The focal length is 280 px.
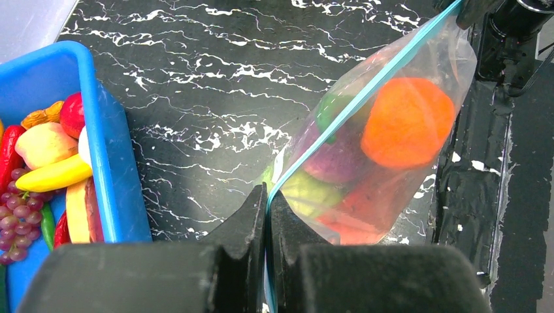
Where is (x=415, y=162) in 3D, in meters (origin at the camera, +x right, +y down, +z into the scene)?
(0.107, 0.003, 0.210)

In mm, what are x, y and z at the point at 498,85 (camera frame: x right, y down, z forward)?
(327, -107, 402)

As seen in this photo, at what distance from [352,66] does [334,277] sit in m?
0.45

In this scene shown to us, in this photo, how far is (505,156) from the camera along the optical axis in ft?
1.22

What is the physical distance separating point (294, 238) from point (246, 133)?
359mm

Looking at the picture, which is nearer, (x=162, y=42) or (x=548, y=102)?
(x=548, y=102)

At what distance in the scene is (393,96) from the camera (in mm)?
181

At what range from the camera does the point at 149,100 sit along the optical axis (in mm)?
473

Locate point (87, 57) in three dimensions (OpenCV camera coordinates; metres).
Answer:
(-0.234, -0.130, 0.354)

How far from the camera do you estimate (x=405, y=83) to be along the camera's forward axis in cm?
17.8

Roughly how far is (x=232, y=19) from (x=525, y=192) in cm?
51.1

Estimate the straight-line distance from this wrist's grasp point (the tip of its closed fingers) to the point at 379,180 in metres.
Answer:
0.11

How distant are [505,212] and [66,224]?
1.964ft

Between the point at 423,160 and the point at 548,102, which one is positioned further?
the point at 548,102

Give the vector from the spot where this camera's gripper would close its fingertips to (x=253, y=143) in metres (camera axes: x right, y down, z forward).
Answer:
(-0.025, -0.043, 0.277)

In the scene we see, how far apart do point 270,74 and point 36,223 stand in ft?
1.36

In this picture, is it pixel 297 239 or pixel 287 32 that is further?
pixel 287 32

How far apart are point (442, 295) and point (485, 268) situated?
1.356ft

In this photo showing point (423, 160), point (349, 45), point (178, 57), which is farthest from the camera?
point (178, 57)

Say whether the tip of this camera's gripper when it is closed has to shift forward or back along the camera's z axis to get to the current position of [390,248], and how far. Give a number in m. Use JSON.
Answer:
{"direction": "back", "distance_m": 0.116}

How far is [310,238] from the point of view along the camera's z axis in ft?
0.27

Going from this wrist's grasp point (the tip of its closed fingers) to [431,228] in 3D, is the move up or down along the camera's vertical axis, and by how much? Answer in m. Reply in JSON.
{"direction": "down", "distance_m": 0.072}

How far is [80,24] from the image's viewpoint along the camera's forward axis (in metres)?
0.54

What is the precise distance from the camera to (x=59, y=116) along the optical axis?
1.322 ft

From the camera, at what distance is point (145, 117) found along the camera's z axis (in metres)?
0.46

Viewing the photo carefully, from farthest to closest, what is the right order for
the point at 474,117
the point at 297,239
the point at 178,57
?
the point at 178,57
the point at 474,117
the point at 297,239

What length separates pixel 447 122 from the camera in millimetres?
198
